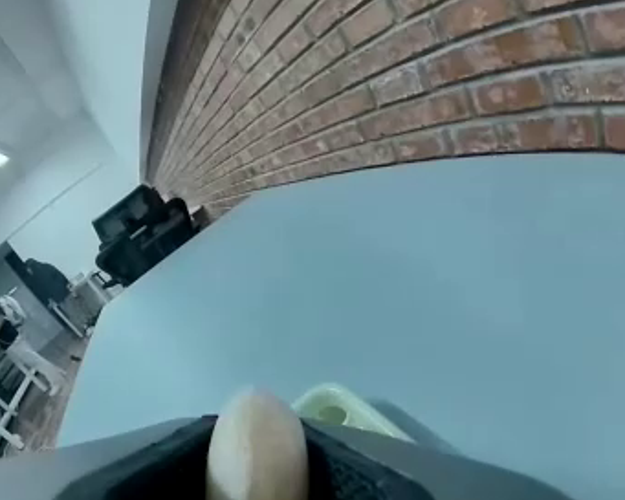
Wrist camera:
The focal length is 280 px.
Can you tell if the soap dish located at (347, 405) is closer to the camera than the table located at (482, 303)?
Yes
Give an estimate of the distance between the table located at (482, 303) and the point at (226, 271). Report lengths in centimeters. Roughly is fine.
About 45 centimeters apart.
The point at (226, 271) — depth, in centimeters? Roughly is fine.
Roughly 54 centimeters from the viewpoint.
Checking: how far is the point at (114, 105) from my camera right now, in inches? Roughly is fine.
It's about 63 inches away.
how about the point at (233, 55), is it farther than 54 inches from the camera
No
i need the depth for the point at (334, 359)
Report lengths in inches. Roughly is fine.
It's about 9 inches away.
